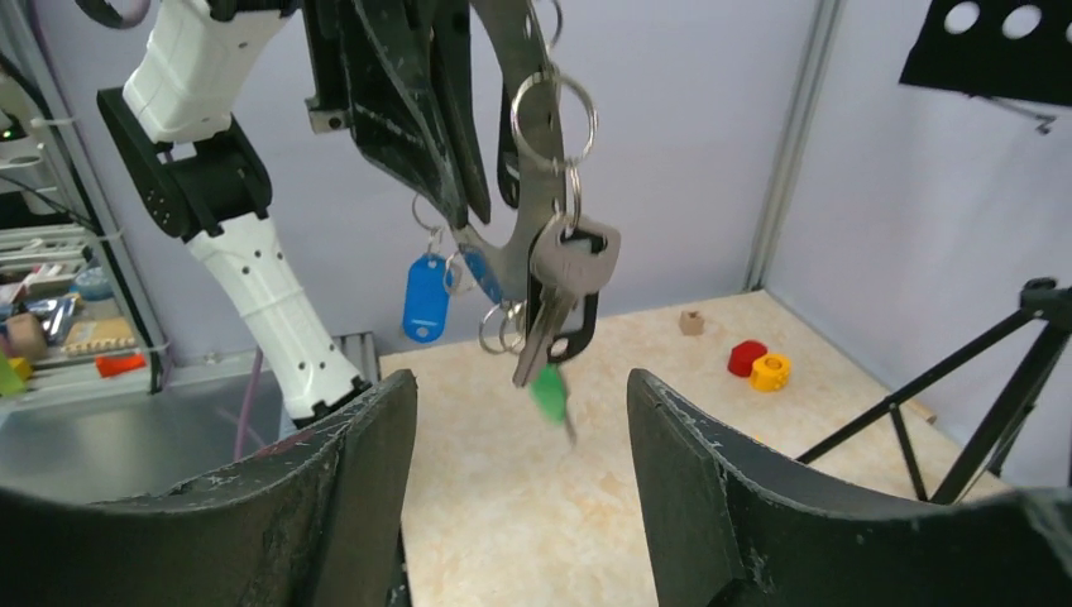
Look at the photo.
Can u tell how long the blue-tagged key at x=426, y=306 is
A rough figure will do. Tell me briefly. Roughly 48 mm.
the blue-tagged key at x=426, y=306 how wide
A rough figure will do. Answer in a sentence. I'd put it at 21 mm.
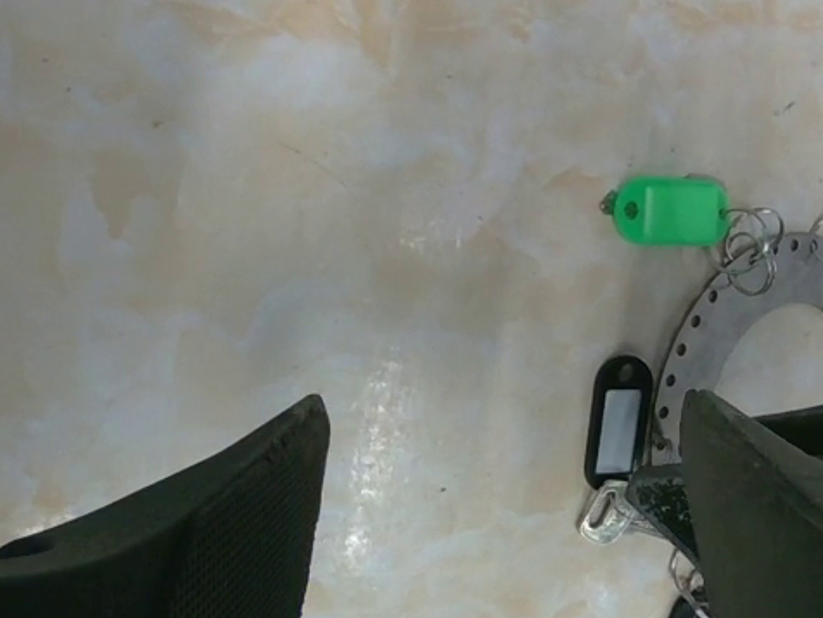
the green-tagged key at x=666, y=208 how wide
A rough figure will do. Answer in a sentence. I'd put it at 22 mm.
